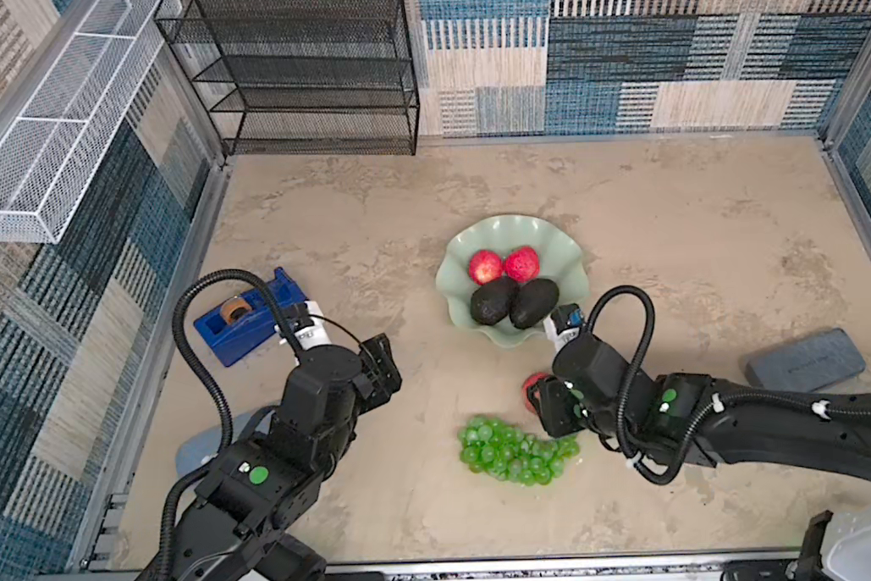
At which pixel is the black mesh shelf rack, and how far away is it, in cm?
(289, 58), 113.2 cm
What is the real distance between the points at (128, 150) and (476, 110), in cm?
58.4
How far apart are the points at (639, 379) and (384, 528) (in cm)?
39.3
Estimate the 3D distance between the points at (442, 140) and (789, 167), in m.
0.658
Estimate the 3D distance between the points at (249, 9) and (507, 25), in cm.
42.4
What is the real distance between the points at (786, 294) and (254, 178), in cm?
95.2
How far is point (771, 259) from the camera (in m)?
1.069
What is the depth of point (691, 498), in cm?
82.9
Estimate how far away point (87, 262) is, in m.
0.883
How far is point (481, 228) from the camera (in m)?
1.034
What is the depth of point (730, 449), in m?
0.578
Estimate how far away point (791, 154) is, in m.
1.220
